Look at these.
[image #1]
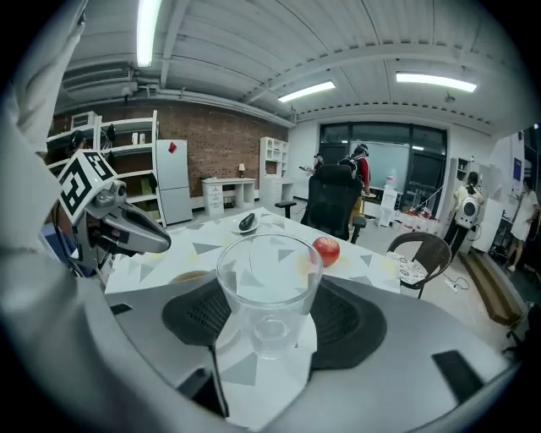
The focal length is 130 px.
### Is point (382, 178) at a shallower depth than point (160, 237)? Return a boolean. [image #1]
false

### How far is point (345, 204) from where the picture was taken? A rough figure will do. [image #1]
3 ft

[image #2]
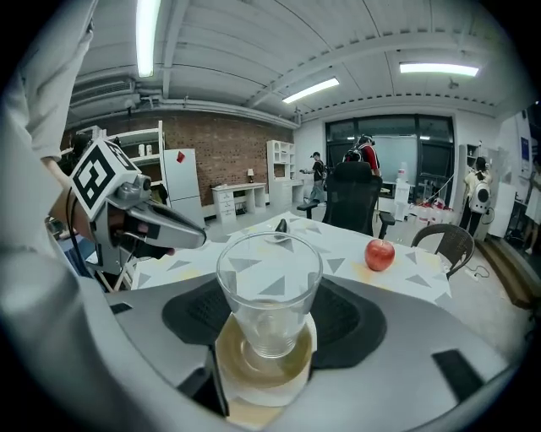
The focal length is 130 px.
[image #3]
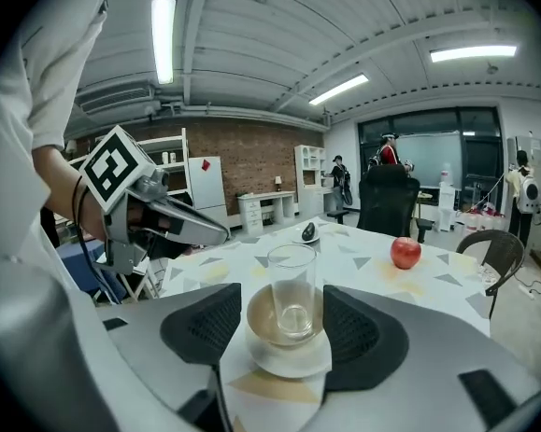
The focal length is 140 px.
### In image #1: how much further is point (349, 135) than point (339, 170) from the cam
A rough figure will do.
6 ft

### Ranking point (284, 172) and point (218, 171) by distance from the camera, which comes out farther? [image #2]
point (284, 172)

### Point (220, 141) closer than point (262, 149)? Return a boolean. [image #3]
true

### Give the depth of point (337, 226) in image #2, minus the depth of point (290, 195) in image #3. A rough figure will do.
-7 ft

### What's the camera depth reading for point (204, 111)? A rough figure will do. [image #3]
7 ft

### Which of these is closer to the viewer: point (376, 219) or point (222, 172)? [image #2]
point (376, 219)

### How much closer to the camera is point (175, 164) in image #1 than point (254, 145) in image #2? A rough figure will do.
5 ft

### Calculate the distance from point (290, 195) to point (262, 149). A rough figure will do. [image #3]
4 ft

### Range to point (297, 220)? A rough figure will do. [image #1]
9 ft

